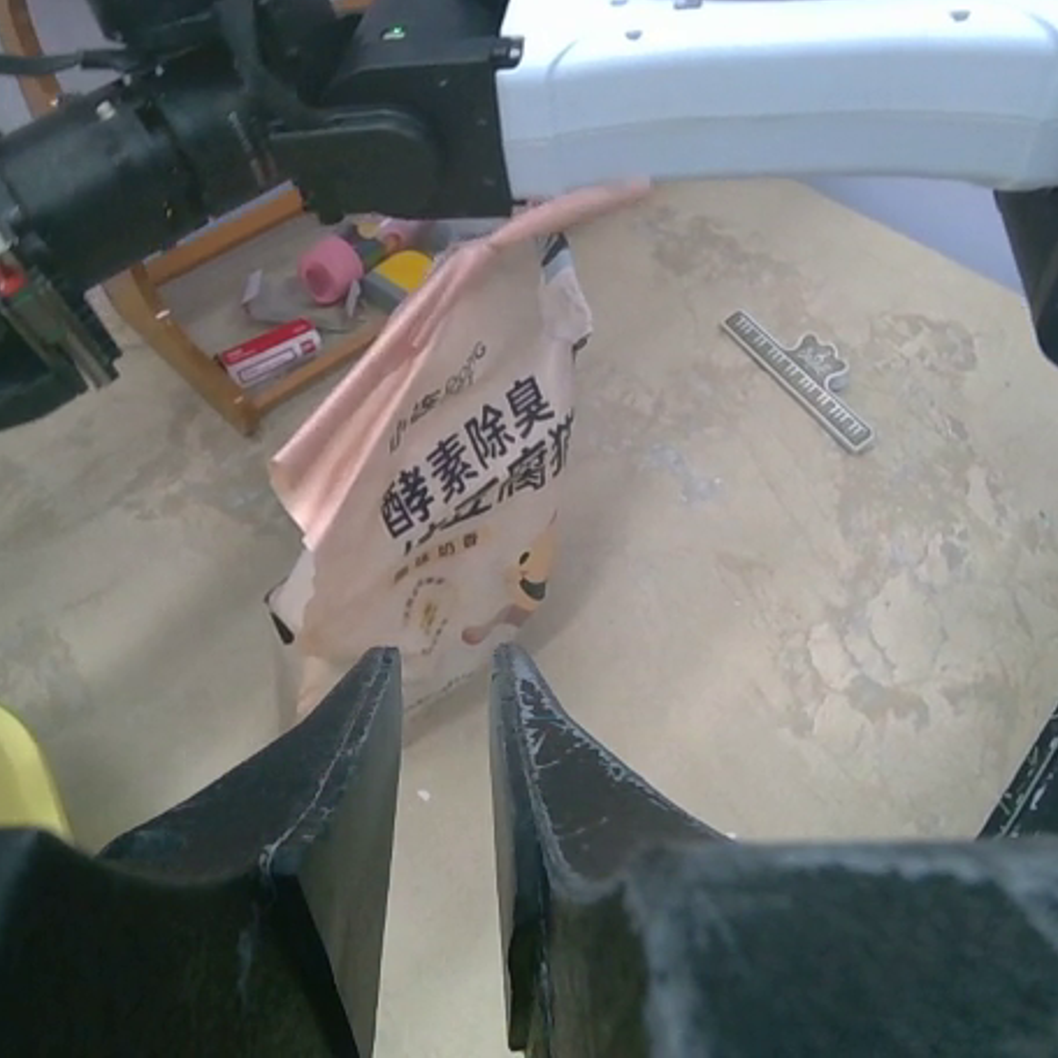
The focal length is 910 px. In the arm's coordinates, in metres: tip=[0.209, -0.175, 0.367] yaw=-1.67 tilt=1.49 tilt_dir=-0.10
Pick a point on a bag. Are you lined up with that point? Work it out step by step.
Bag: pixel (418, 483)
Spot straight below the gripper: (460, 1013)
Gap right in the image ≈ -0.018 m
Gap up in the image ≈ 0.157 m
Image right, in the arm's axes = (cos(yaw), sin(yaw)) = (cos(-1.67), sin(-1.67)) = (-0.099, -0.995)
Image up, in the arm's axes = (-sin(yaw), cos(yaw)) = (0.995, -0.099)
Move = gap right * image right + gap up * image up = -0.018 * (-0.099, -0.995) + 0.157 * (0.995, -0.099) = (0.158, 0.002) m
Goal = tip + move = (0.209, -0.175) + (0.158, 0.002) = (0.367, -0.173) m
Length of the move = sqrt(0.158^2 + 0.002^2) = 0.158 m
Lined up (within 0.02 m)? 0.158 >= 0.02, so no
